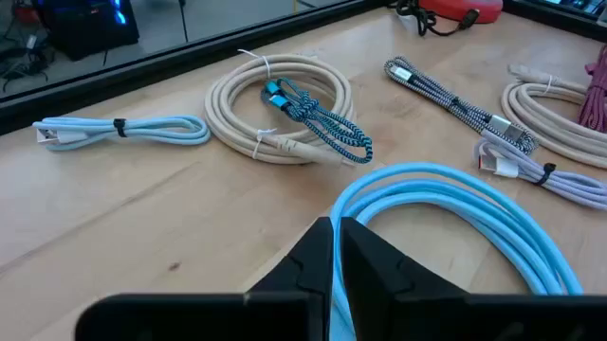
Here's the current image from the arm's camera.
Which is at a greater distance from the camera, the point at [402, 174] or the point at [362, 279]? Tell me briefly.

The point at [402, 174], it's more distant.

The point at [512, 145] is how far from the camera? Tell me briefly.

26.4 cm, roughly.

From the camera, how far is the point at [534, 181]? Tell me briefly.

Roughly 23.9 cm.

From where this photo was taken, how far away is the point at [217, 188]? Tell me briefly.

20.9 cm, roughly.

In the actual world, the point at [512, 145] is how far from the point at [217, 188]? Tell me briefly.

Roughly 24.8 cm.

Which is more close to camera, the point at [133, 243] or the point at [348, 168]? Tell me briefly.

The closer one is the point at [133, 243].

